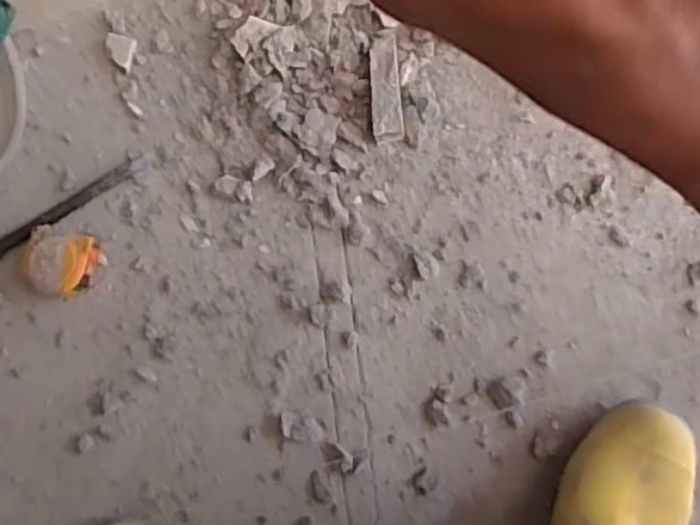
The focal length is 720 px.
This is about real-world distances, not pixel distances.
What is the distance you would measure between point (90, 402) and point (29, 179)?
0.222 meters

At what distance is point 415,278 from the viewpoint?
25.68 inches

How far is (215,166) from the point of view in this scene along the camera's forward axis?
662 millimetres

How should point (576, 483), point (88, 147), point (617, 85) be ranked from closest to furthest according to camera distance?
1. point (617, 85)
2. point (576, 483)
3. point (88, 147)

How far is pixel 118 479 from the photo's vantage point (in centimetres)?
66.0

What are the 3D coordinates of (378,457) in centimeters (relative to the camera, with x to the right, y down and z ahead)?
(2.5, 17.4, 65.4)

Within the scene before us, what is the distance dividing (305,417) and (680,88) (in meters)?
0.528

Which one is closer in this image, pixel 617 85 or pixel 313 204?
pixel 617 85

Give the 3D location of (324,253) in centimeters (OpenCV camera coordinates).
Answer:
(-2.3, -0.8, 65.8)

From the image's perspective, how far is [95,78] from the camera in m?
0.668

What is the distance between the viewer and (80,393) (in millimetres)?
678

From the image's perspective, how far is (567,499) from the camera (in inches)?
23.86

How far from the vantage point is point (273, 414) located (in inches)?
25.75

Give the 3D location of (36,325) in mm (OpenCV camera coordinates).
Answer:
(-299, 60, 671)

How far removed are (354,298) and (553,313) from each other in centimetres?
17.2

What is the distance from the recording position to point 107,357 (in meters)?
0.673

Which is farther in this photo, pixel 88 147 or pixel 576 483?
pixel 88 147

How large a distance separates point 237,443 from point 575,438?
0.968ft

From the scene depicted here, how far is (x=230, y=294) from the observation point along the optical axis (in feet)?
2.169

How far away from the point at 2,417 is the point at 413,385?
0.402 metres

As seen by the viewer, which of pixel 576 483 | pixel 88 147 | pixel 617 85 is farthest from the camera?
pixel 88 147

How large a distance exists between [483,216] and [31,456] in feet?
1.607
